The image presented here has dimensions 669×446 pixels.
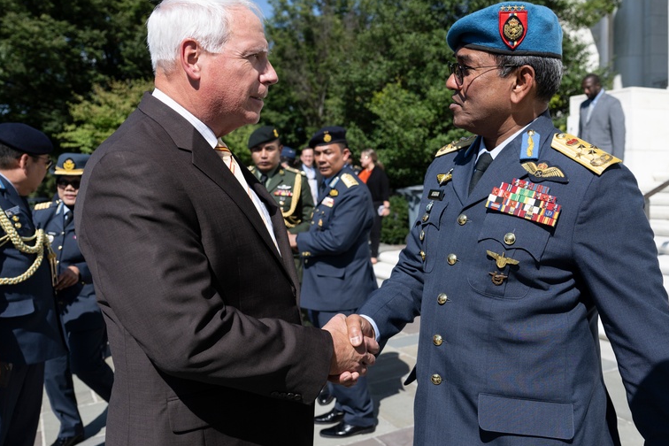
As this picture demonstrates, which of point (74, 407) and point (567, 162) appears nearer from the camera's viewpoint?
point (567, 162)

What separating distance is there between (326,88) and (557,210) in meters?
25.4

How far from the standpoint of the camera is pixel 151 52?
1.75 meters

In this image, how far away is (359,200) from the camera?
4.55 m

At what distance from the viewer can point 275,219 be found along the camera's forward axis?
193 cm

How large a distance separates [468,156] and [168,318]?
3.71 ft

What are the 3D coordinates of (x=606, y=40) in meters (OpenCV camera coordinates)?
(7.44, -5.00, 16.62)

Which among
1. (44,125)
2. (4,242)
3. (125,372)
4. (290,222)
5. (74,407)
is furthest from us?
(44,125)

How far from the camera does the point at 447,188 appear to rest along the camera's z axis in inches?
78.6

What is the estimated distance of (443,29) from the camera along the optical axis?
51.8 ft

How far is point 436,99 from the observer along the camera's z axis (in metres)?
15.1

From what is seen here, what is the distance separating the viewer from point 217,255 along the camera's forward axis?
60.8 inches

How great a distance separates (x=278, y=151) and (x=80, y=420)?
2947mm

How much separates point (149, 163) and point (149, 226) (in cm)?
17

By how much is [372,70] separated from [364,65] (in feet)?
4.14

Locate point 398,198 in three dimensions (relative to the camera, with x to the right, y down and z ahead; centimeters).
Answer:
(141, -53, 1349)

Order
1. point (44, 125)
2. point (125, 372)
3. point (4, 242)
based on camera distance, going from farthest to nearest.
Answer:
point (44, 125), point (4, 242), point (125, 372)

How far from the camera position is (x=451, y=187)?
6.48 feet

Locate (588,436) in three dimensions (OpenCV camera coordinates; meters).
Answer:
(0.68, 0.57, 1.60)

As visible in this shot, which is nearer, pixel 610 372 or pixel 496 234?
pixel 496 234

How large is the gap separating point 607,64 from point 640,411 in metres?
16.1

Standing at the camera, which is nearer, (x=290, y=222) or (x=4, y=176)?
(x=4, y=176)

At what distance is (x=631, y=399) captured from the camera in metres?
1.51
